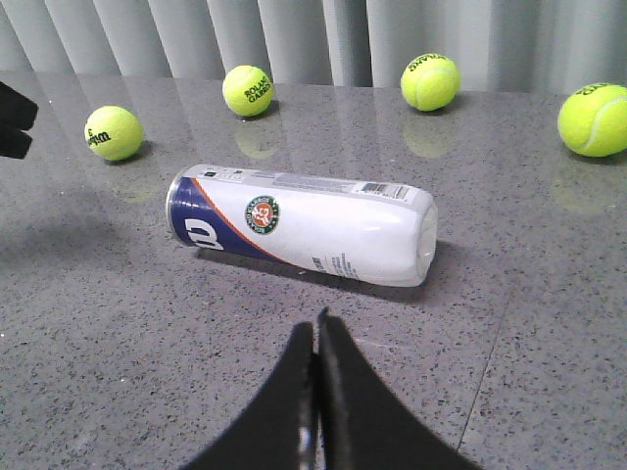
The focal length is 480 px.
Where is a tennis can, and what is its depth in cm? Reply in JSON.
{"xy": [364, 230], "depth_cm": 30.7}
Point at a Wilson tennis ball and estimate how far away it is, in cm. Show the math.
Pixel: (114, 132)
Edges: (101, 156), (126, 110)
Size in the image = sqrt((126 - 101)^2 + (156 - 110)^2) = 52 px
Actual size: about 6.4 cm
Depth = focal length * actual size / size in the image = 480 * 6.4 / 52 = 59.1 cm
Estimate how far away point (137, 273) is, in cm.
41.0
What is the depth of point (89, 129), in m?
0.579
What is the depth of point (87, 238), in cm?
47.2
